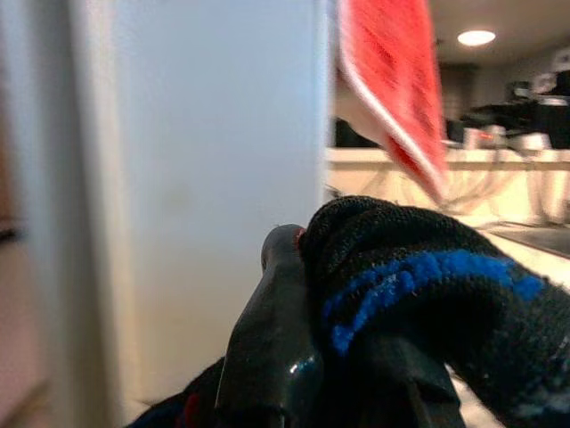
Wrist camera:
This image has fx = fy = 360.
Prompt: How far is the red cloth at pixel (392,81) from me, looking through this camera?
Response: 30.2 centimeters, roughly.

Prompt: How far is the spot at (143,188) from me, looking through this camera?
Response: 23.2 centimeters, roughly.

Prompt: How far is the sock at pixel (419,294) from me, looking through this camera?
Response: 5.6 centimeters, roughly.

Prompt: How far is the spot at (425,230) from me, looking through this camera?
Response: 6.3 centimeters, roughly.

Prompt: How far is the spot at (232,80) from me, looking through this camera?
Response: 23.0 centimeters, roughly.

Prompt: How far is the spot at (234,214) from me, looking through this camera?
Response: 24.7 centimeters, roughly.

